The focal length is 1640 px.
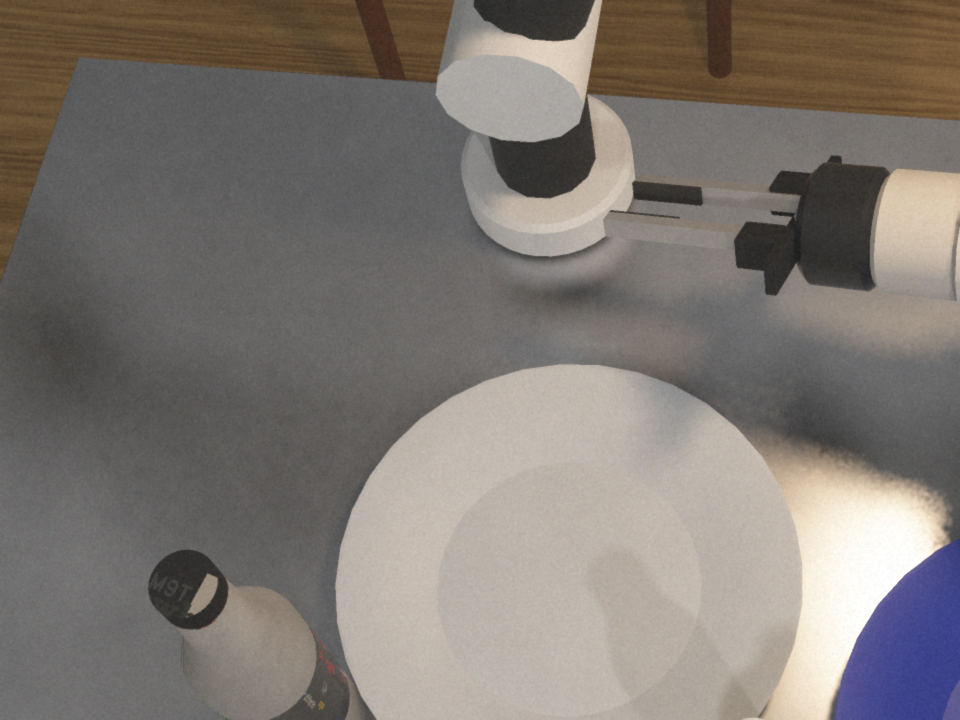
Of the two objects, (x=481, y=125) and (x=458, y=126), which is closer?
(x=481, y=125)

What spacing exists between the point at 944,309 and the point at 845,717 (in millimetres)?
253

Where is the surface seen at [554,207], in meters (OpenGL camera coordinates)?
(0.044, 0.090, -0.971)

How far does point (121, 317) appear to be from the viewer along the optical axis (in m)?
1.021

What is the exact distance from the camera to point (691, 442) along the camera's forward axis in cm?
91.4

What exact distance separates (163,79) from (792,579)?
0.538 metres

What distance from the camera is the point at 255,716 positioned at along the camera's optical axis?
76.6cm

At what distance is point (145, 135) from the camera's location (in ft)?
3.547

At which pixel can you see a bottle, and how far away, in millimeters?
[249,647], 731 millimeters

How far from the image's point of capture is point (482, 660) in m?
0.887

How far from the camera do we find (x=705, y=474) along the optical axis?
35.74 inches

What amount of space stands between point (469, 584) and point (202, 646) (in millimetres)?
224

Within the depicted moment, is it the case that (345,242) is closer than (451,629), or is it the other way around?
(451,629)

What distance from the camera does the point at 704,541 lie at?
0.897 m

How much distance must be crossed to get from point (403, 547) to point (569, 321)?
0.171 metres

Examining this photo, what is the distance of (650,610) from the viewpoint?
887 millimetres

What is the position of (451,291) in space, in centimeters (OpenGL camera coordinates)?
(-1.7, 4.2, -99.6)

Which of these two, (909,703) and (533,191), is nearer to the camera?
(909,703)
